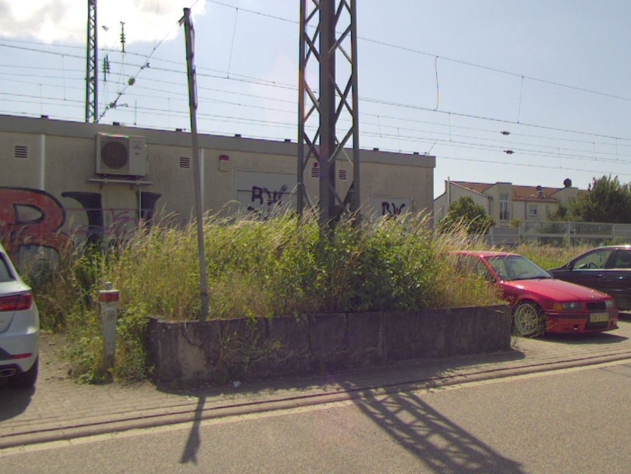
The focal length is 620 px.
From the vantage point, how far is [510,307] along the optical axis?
988cm

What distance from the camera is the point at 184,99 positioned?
6555 millimetres

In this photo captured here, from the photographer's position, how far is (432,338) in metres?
7.66

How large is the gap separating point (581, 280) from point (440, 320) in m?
4.09

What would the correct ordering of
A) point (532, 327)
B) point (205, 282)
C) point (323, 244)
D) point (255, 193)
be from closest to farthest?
point (205, 282) → point (323, 244) → point (532, 327) → point (255, 193)

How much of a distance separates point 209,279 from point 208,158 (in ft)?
20.2

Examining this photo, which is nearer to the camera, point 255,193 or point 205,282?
point 205,282

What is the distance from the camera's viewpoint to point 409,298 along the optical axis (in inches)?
304

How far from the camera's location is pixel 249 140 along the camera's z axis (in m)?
13.4

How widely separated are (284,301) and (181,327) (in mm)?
1211

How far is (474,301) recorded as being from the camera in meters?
8.01

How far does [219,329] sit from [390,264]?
7.49ft

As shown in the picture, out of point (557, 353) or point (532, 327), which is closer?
point (557, 353)

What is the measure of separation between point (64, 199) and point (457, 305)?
772cm

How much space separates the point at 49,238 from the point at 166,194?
2.29 metres

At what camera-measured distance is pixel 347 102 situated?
8257 millimetres

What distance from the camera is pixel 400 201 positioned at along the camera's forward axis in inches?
601

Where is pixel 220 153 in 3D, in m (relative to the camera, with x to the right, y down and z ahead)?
(-1.99, -1.71, 13.12)

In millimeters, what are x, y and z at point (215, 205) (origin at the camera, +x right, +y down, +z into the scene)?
(-2114, -640, 13093)

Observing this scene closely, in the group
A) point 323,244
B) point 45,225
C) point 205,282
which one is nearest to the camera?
point 205,282

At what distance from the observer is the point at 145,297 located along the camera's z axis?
24.0 feet

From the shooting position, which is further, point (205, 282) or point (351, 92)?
point (351, 92)

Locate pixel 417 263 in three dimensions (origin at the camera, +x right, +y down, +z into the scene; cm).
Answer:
(134, 33, 802)
